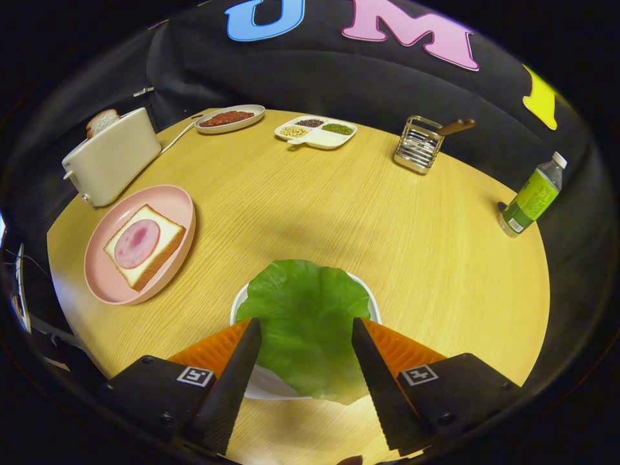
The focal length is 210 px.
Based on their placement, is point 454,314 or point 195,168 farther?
point 195,168

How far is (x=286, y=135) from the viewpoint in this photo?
40.5 cm

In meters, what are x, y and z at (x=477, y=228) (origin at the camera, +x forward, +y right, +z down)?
(0.267, 0.274, -0.012)

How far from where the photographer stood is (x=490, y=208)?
0.301m

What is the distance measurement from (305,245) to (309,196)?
0.312ft

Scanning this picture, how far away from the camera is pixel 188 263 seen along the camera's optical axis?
234 millimetres

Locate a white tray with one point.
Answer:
(272, 385)

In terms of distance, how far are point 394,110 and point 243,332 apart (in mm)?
637

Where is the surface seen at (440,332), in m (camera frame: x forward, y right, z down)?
(0.173, 0.142, 0.124)

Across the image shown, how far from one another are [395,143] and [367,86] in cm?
22.4

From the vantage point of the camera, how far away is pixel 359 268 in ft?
0.750

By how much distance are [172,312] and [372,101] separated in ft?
2.218

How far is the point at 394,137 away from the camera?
452 mm

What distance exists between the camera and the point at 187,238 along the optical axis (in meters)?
0.221

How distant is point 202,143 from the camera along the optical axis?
1.424ft

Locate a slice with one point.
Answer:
[102,121]

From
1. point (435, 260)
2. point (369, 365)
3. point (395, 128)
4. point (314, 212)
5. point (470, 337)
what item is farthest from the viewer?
point (395, 128)

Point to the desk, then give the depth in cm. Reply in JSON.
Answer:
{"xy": [383, 219], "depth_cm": 27.6}

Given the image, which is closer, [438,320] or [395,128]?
[438,320]

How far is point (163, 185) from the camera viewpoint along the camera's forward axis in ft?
0.872
